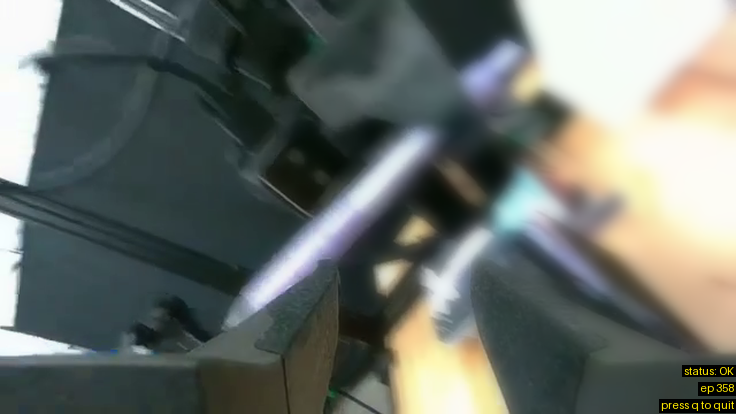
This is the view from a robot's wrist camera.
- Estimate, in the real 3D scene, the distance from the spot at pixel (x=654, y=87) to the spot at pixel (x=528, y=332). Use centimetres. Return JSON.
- {"result_cm": 43}
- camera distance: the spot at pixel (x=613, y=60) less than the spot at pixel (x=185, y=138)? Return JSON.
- {"result": true}
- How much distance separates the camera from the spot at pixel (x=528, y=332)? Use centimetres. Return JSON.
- {"result_cm": 7}
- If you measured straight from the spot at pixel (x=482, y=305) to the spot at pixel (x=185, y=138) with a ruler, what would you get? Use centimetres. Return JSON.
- {"result_cm": 134}
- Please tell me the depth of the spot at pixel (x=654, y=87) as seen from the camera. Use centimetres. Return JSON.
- {"result_cm": 38}
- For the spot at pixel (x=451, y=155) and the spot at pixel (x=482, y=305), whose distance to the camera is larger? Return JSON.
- {"result": "spot at pixel (x=451, y=155)"}
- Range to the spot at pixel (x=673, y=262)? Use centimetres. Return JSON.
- {"result_cm": 30}
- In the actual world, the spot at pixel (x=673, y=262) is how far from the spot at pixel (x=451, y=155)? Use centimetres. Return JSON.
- {"result_cm": 29}
